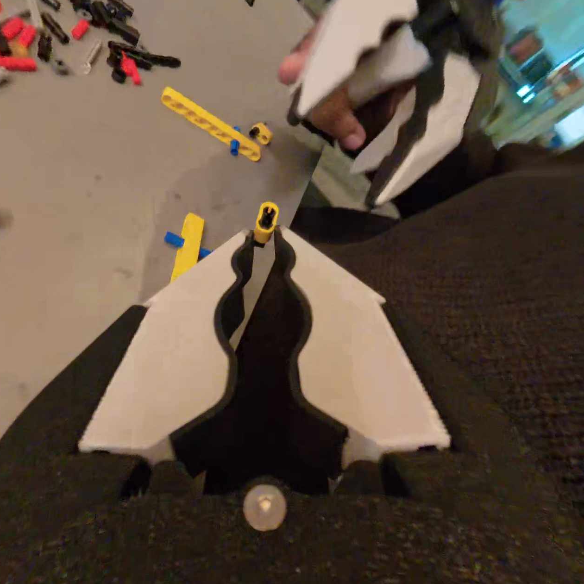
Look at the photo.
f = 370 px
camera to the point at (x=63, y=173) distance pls The point at (x=63, y=173) sits 5.9 inches from the camera.
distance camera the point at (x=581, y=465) In this image, the depth of the point at (x=581, y=465) is roughly 4.5 inches.
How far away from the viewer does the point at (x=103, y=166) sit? The z-distance from the camera to the point at (x=103, y=166) is 6.5 inches.
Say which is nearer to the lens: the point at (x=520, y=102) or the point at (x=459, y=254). Of the point at (x=520, y=102) and the point at (x=459, y=254), the camera is closer to the point at (x=459, y=254).
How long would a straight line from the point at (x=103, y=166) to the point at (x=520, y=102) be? The 3D distance between the point at (x=103, y=166) and the point at (x=520, y=102) comes to 217.6 inches.
